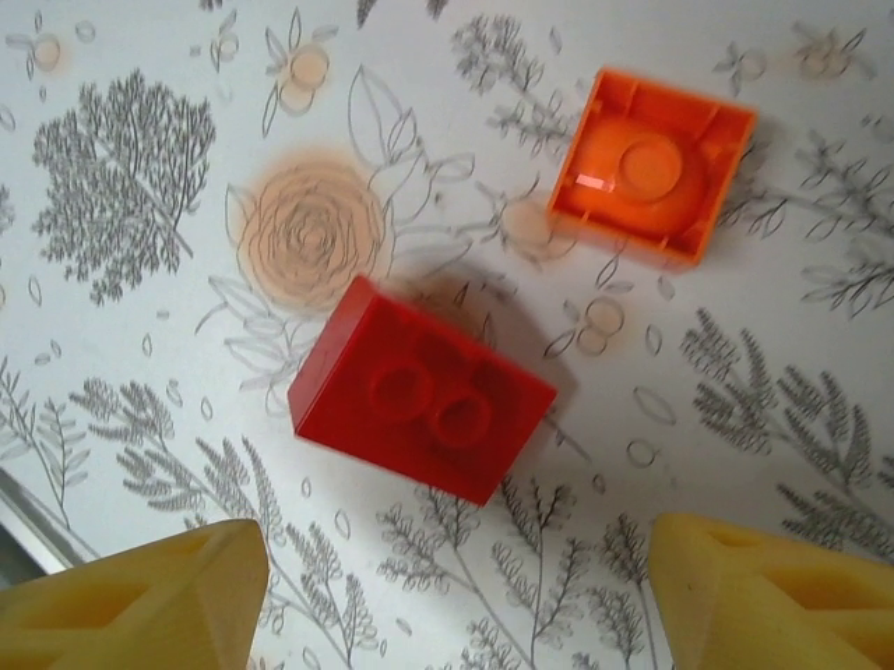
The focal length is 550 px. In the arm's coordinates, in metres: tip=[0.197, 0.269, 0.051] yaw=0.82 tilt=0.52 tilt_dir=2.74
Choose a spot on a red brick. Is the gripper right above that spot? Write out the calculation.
Red brick: pixel (419, 398)
Spot straight below the gripper: (480, 501)
Gap right in the image ≈ -0.010 m
Gap up in the image ≈ 0.024 m
Image right, in the arm's axes = (cos(yaw), sin(yaw)) = (cos(0.82), sin(0.82)) = (0.682, 0.731)
Image up, in the arm's axes = (-sin(yaw), cos(yaw)) = (-0.731, 0.682)
Move = gap right × image right + gap up × image up = -0.010 × (0.682, 0.731) + 0.024 × (-0.731, 0.682) = (-0.024, 0.009) m
New position = tip + move = (0.197, 0.269) + (-0.024, 0.009) = (0.173, 0.278) m
Length of the move = √((-0.024)² + 0.009²) = 0.026 m
Lined up (within 0.02 m)? 0.026 ≥ 0.02, so no
